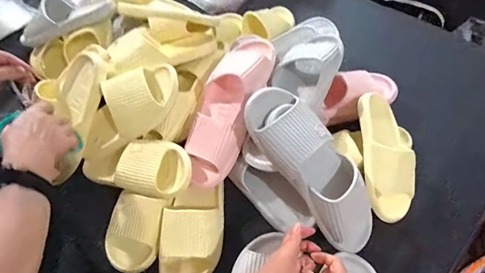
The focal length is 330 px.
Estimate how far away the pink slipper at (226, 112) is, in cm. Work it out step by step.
Edge pixels: (255, 35), (195, 185)
Real size parallel to the image plane ≈ 29.4 cm
Size in the image = √((255 - 195)² + (185 - 35)²) = 162 px
Distance = focal length × real size / size in the image = 330 × 29.4 / 162 = 59.9 cm
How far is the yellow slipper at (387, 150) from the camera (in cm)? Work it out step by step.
Edge pixels: (381, 95), (393, 223)
Real size parallel to the image plane ≈ 23.1 cm
Size in the image = √((393 - 381)² + (223 - 95)²) = 129 px
Distance = focal length × real size / size in the image = 330 × 23.1 / 129 = 59.1 cm
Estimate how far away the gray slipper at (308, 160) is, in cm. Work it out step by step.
Edge pixels: (255, 92), (368, 240)
Real size parallel to the image plane ≈ 29.8 cm
Size in the image = √((368 - 255)² + (240 - 92)²) = 186 px
Distance = focal length × real size / size in the image = 330 × 29.8 / 186 = 52.9 cm
